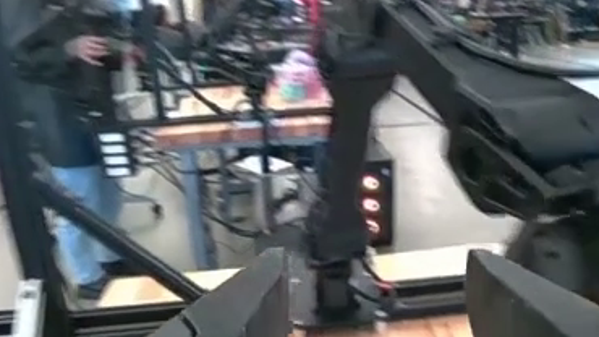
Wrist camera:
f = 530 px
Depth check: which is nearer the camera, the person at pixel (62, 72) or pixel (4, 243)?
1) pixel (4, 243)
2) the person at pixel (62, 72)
2) the person at pixel (62, 72)
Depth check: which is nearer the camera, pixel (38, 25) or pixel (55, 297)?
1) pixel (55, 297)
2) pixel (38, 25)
1) pixel (55, 297)
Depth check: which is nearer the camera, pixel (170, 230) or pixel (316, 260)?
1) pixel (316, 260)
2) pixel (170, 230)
1) pixel (316, 260)
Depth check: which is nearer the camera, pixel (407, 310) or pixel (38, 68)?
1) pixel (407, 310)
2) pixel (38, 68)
1) pixel (407, 310)
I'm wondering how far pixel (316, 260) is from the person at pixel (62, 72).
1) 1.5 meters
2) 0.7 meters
1) 1.5 meters
